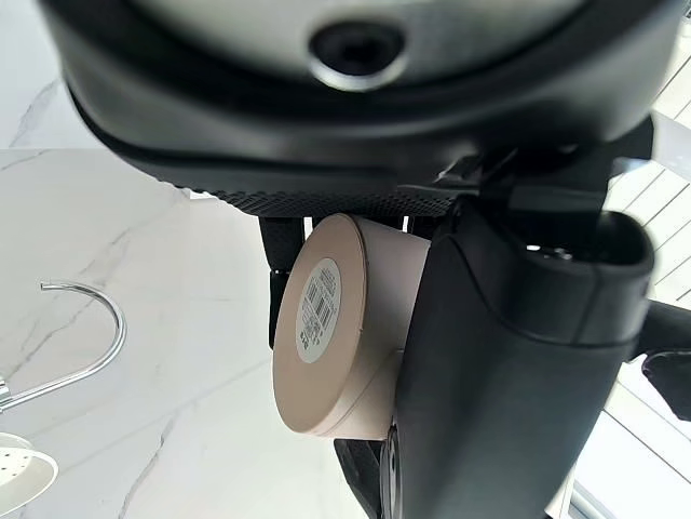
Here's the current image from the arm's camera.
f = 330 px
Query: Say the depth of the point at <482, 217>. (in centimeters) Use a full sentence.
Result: Looking through the camera, the point at <482, 217> is about 6.2 centimeters away.
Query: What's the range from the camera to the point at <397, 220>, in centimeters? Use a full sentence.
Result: From the lens, the point at <397, 220> is about 12.6 centimeters away.
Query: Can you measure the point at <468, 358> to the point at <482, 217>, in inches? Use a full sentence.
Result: The distance of the point at <468, 358> from the point at <482, 217> is about 1.1 inches.
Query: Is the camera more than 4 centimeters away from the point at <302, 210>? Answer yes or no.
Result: yes
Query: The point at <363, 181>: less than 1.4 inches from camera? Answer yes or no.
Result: no
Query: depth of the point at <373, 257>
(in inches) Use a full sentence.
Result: The range from the camera to the point at <373, 257> is 3.7 inches.
